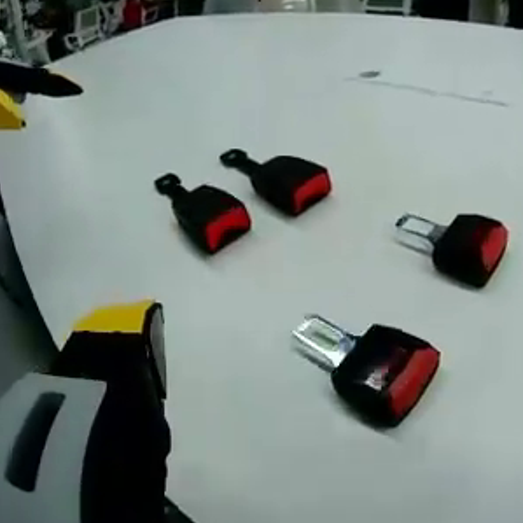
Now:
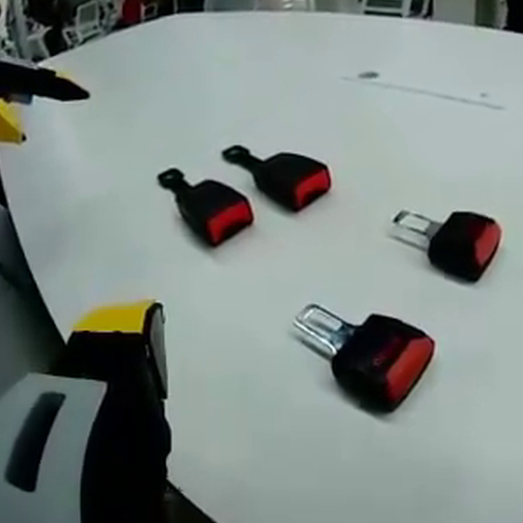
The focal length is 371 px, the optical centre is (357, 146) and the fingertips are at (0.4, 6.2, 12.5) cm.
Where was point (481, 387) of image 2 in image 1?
[486, 394]
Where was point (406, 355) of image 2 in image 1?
[410, 368]
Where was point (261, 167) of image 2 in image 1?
[259, 170]
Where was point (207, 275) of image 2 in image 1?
[204, 283]
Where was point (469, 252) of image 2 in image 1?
[475, 257]
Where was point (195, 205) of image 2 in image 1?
[191, 211]
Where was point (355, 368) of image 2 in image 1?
[358, 381]
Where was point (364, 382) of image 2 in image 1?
[367, 395]
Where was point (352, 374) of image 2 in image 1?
[355, 388]
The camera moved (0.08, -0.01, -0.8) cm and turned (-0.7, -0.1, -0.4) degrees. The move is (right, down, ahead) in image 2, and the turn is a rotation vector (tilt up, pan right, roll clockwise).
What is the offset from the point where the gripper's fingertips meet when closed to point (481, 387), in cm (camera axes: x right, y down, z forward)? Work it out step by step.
Same point in image 1: (486, 394)
Lens distortion: too large to triangulate
Estimated depth ≈ 18.3 cm
Right of the camera ≈ 7.7 cm
Down from the camera ≈ 14.8 cm
Offset = (right, down, depth) - fingertips = (7.7, 14.8, 18.3) - (0.4, 6.2, 12.5) = (7.3, 8.6, 5.8) cm
Would closing now pinch that exact spot? no
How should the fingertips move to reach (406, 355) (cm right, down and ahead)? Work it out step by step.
Same point in image 1: (410, 368)
Lens distortion: too large to triangulate
Estimated depth ≈ 18.4 cm
Right of the camera ≈ 2.8 cm
Down from the camera ≈ 11.9 cm
Offset = (right, down, depth) - fingertips = (2.8, 11.9, 18.4) - (0.4, 6.2, 12.5) = (2.4, 5.7, 5.9) cm
Would closing now pinch that exact spot? no
